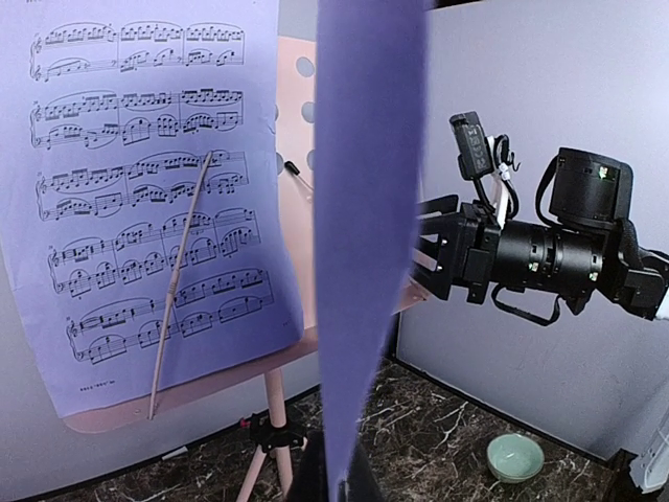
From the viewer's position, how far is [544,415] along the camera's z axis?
70.3 centimetres

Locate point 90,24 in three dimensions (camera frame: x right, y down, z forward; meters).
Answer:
(-0.155, -0.150, 0.168)

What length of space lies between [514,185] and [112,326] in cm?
75.7

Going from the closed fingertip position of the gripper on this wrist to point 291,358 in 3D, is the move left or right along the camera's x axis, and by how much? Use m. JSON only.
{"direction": "left", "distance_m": 0.030}

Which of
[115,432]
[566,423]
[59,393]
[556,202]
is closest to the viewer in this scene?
[59,393]

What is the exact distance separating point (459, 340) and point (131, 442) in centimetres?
82.3

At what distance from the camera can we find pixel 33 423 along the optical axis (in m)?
0.45

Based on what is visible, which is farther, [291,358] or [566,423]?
[566,423]

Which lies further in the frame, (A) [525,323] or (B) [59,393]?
(A) [525,323]

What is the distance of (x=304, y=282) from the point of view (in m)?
0.30

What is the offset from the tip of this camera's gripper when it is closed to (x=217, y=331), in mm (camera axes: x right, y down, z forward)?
(-81, 3, 157)

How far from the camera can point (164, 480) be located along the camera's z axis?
0.56 m

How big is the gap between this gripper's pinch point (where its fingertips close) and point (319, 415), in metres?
0.76

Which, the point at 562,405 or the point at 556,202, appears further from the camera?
the point at 562,405

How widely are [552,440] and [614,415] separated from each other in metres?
0.16

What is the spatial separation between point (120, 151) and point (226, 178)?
80 millimetres

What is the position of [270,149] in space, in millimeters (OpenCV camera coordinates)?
(-43, -80, 269)

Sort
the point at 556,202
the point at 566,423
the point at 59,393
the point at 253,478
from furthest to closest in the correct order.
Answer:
the point at 566,423 > the point at 253,478 > the point at 556,202 > the point at 59,393

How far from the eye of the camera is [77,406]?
195mm

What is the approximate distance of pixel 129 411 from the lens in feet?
0.68

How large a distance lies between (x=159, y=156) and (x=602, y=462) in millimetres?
951

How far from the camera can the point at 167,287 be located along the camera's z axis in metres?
0.23

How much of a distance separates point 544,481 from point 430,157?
2.586 feet

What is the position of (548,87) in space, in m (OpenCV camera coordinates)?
(0.448, -0.333, 0.574)

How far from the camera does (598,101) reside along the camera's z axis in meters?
0.50

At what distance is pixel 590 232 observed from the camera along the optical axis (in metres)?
0.24

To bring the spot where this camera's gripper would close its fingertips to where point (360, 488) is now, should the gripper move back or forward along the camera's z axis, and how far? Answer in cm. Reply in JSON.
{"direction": "back", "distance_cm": 3.2}
